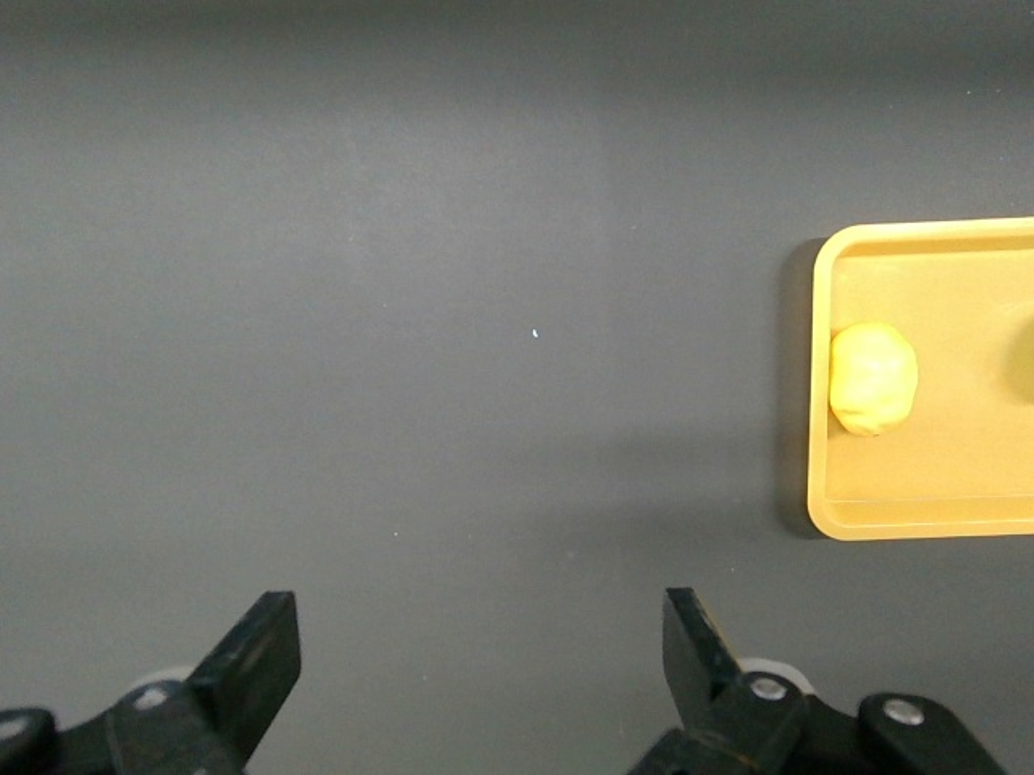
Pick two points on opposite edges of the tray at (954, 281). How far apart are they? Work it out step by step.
Physical span ≈ 26.2 cm
Edge pixels: (920, 223), (920, 536)
Span in the image = 536 - 223 = 313 px
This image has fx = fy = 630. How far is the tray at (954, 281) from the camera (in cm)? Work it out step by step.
Depth = focal length × physical span / span in the image = 630 × 26.2 / 313 = 52.7 cm
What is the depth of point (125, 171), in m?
0.524
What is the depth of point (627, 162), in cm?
51.5
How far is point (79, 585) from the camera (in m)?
0.581
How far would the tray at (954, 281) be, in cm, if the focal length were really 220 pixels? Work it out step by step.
Depth = focal length × physical span / span in the image = 220 × 26.2 / 313 = 18.4 cm
